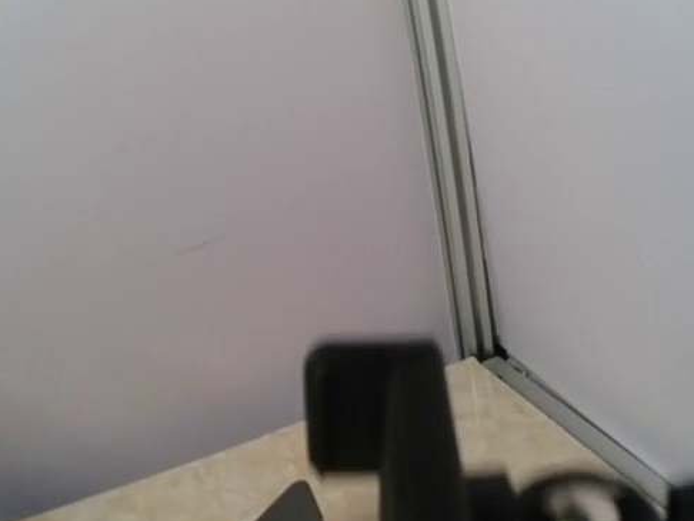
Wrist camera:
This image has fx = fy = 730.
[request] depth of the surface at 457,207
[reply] 27.3 inches.
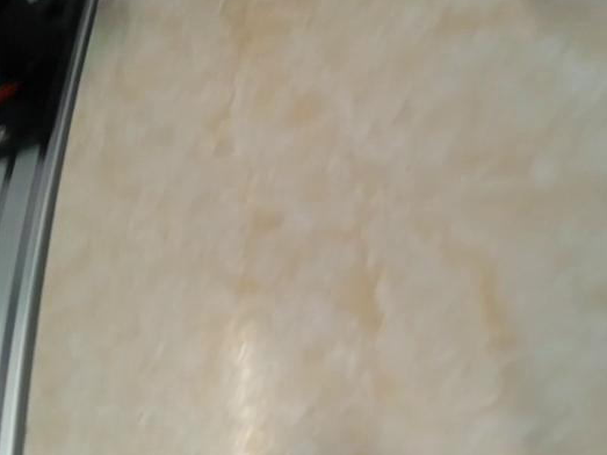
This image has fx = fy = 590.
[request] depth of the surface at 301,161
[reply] 12.1 inches.
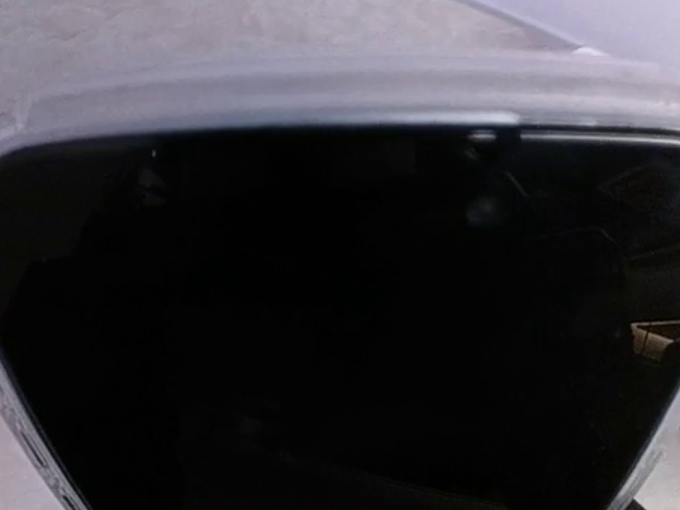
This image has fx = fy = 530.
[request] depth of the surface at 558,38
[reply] 20.4 inches.
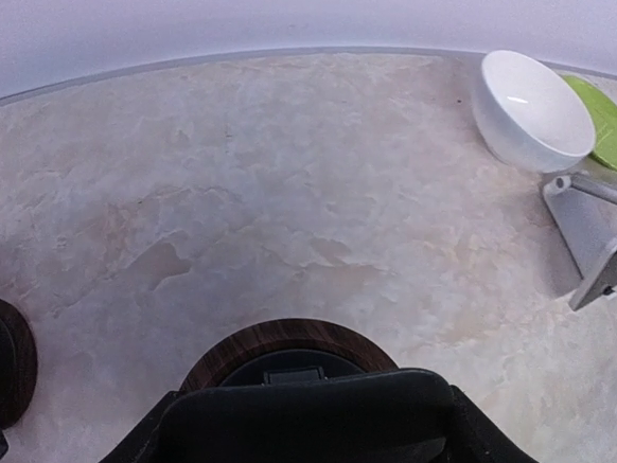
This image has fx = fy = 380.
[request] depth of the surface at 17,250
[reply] 8.5 inches.
